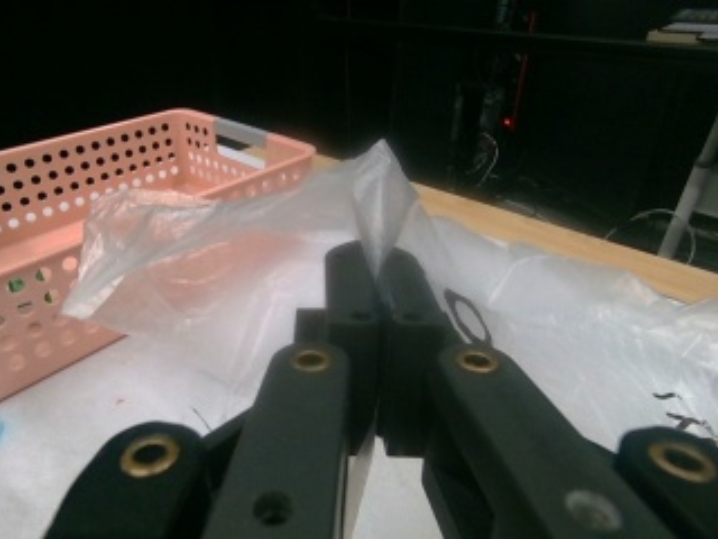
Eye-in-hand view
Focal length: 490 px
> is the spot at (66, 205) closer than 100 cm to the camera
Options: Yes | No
Yes
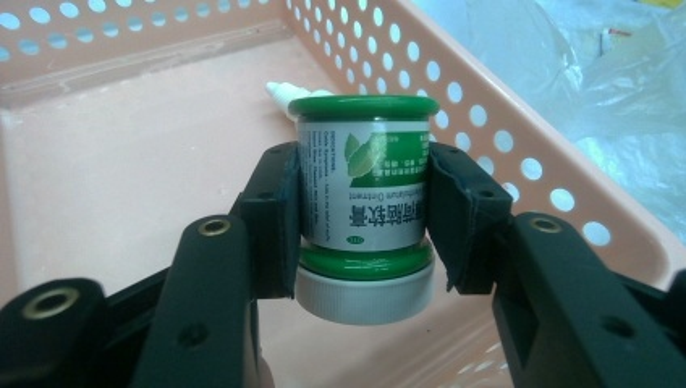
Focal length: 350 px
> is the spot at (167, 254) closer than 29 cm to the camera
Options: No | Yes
Yes
